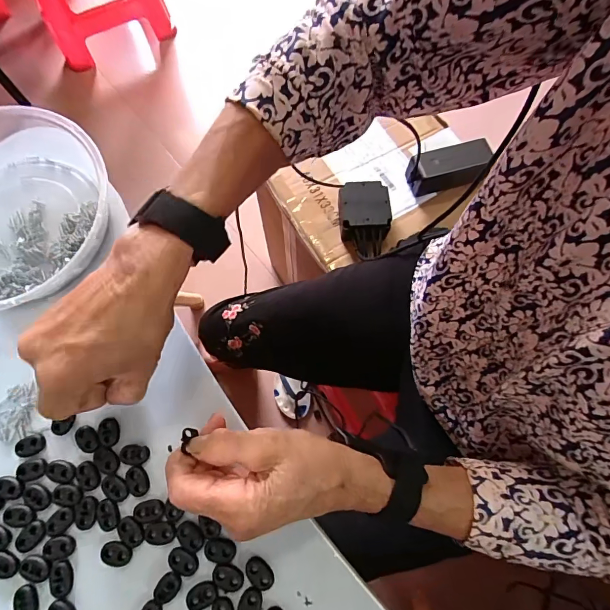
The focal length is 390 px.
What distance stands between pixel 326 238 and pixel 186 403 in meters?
0.390

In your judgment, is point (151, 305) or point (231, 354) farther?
point (231, 354)

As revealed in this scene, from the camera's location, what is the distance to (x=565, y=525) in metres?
0.271

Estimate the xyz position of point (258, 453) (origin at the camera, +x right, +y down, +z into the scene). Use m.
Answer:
(-0.029, 0.093, 0.243)

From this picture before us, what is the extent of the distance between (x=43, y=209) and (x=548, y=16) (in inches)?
16.06

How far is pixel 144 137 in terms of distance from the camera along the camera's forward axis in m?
1.529

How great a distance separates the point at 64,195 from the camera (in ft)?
1.221

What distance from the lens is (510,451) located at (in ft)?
1.170

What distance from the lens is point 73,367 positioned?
0.229 meters

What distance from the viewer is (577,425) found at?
0.845 ft

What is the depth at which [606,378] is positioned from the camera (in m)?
0.226

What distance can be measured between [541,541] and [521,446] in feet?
0.317

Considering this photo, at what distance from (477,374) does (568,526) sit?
13.0cm

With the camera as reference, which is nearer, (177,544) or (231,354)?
(177,544)

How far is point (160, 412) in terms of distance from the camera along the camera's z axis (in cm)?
31.2

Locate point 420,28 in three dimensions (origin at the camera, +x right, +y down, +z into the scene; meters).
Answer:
(0.071, -0.169, 0.237)

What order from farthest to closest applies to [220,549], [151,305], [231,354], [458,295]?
1. [231,354]
2. [458,295]
3. [220,549]
4. [151,305]

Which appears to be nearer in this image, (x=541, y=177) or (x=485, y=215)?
(x=541, y=177)

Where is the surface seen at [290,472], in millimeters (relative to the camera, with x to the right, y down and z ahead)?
(-9, 104, 241)

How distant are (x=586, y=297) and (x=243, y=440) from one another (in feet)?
0.757

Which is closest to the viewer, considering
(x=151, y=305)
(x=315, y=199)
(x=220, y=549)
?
(x=151, y=305)

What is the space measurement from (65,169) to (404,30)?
32.8 cm

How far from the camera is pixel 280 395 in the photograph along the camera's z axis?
3.220 ft
